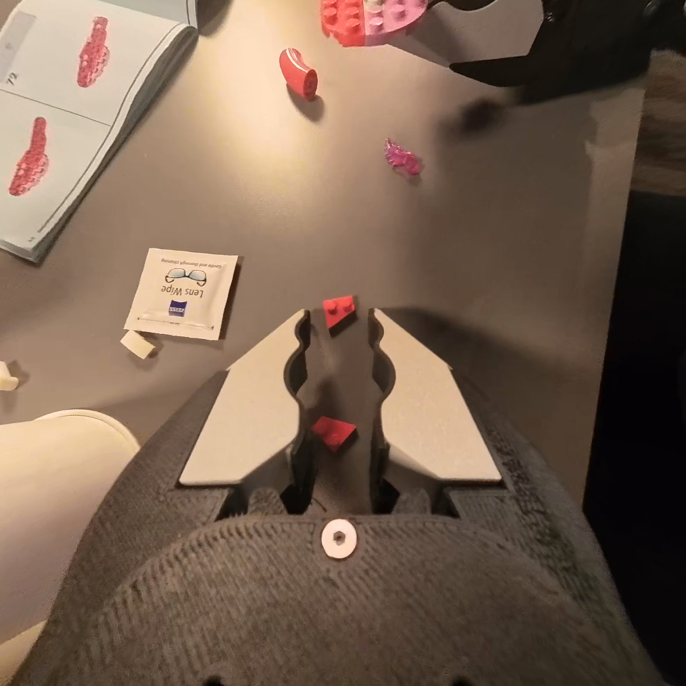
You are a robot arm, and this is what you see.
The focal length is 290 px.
1. 3 inches — is the surface at 508,278 closer than that to the camera?
1. Yes
2. No
2
2. What is the distance between the counter at 482,241 and the small red wedge plate at 339,311, measured point to point?
1. 3.5 inches
2. 6.0 inches
3. 17.1 inches
4. 10.1 inches
1
3. Need depth of the small red wedge plate at 339,311 from the camera.
1. 22.1 inches
2. 6.0 inches
3. 11.6 inches
2
4. Estimate the true distance between the surface at 508,278 and the surface at 186,316.
1. 6.9 inches
2. 14.8 inches
1
5. What's the depth to the surface at 80,177?
1. 7.2 inches
2. 4.4 inches
3. 11.7 inches
1
